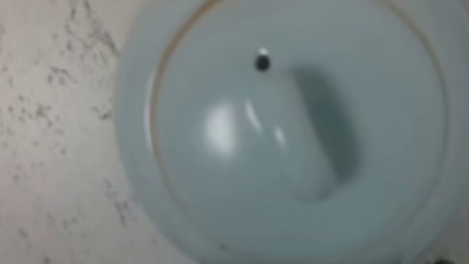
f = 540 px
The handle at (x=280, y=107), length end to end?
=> 0.021 meters
